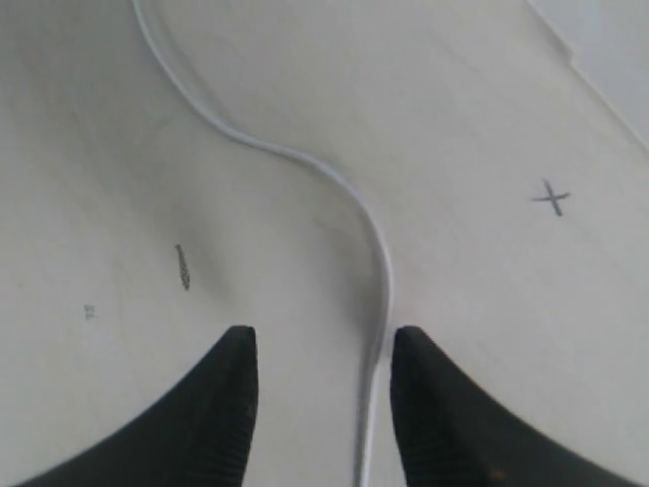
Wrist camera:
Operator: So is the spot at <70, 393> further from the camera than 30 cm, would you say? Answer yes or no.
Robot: no
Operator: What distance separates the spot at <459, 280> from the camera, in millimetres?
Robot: 136 mm
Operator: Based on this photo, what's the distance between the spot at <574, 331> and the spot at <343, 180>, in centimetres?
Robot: 7.3 cm
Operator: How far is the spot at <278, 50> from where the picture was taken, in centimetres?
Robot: 15.4 cm
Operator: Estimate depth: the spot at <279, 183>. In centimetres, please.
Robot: 14.8 cm
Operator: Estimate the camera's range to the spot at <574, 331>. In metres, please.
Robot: 0.129 m
